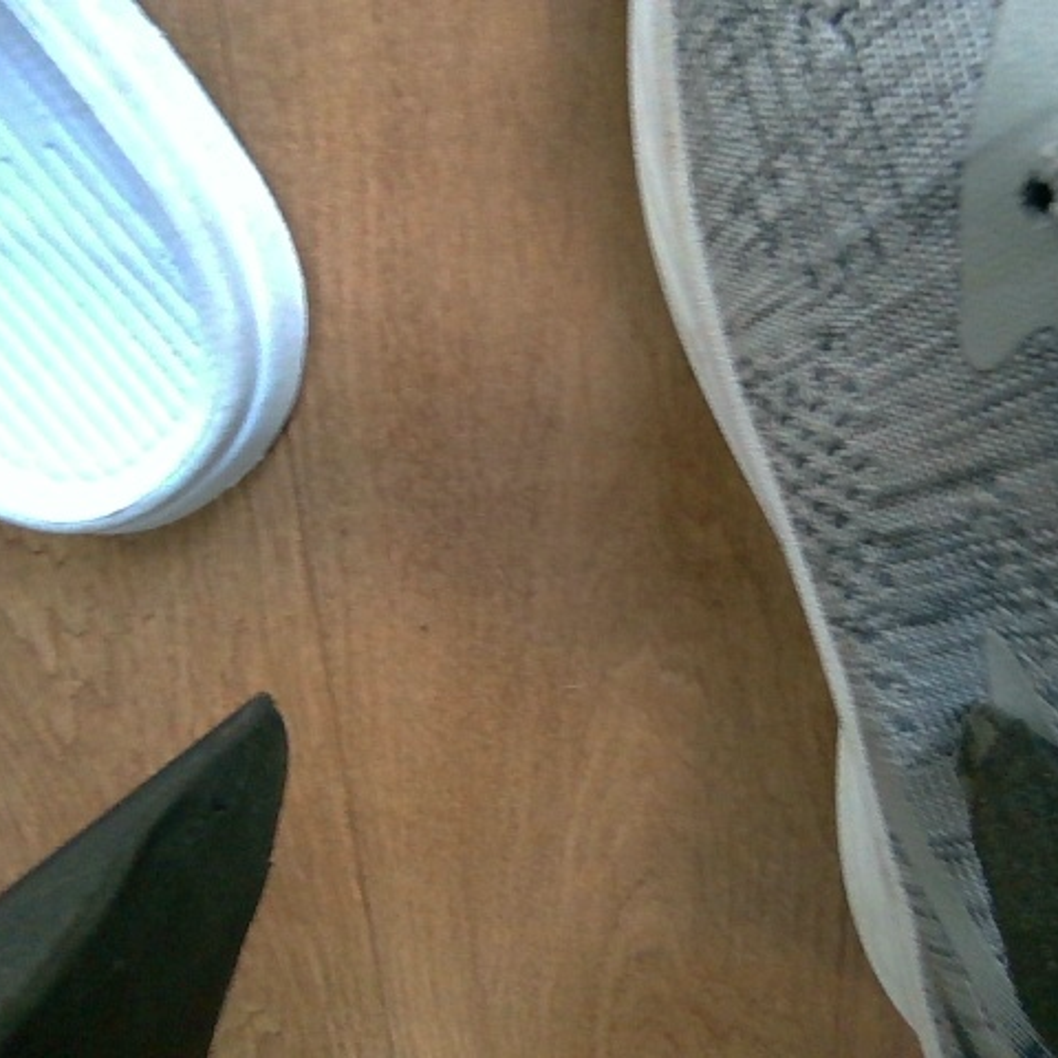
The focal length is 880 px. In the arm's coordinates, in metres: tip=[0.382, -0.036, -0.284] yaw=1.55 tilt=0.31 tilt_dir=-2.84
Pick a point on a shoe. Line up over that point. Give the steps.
Shoe: pixel (69, 309)
Spot straight below the gripper: (615, 580)
Error right in the picture ≈ -0.093 m
Error up in the picture ≈ 0.046 m
Picture right, in the arm's axes = (cos(yaw), sin(yaw)) = (cos(1.55), sin(1.55)) = (0.021, 1.000)
Picture up, in the arm's axes = (-sin(yaw), cos(yaw)) = (-1.000, 0.021)
Move = error right * picture right + error up * picture up = -0.093 * (0.021, 1.000) + 0.046 * (-1.000, 0.021) = (-0.048, -0.092) m
Goal = tip + move = (0.382, -0.036) + (-0.048, -0.092) = (0.334, -0.128) m
Distance to move = sqrt((-0.048)^2 + (-0.092)^2) = 0.104 m
Lined up before the move (within 0.02 m)? 0.104 >= 0.02, so no
